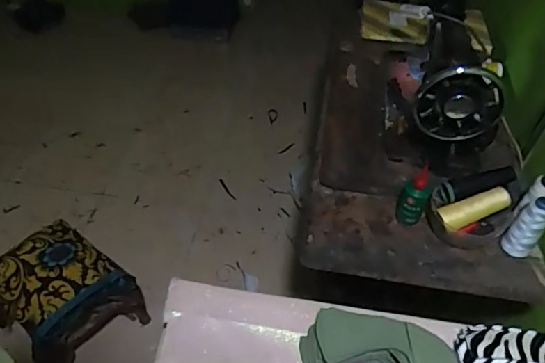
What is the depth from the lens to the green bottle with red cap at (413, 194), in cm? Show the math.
Edges: (426, 164), (403, 224)
Real size across the line of sight ≈ 10.8 cm
Size in pixels = √((426 - 403)² + (224 - 164)²) = 64 px
Focal length ≈ 500 px
Depth = focal length × real size / size in pixels = 500 × 10.8 / 64 = 84.4 cm
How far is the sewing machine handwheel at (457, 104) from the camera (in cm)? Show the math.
Edges: (413, 104), (503, 104)
Real size across the line of sight ≈ 14.9 cm
Size in pixels = 503 - 413 = 90 px
Depth = focal length × real size / size in pixels = 500 × 14.9 / 90 = 82.8 cm
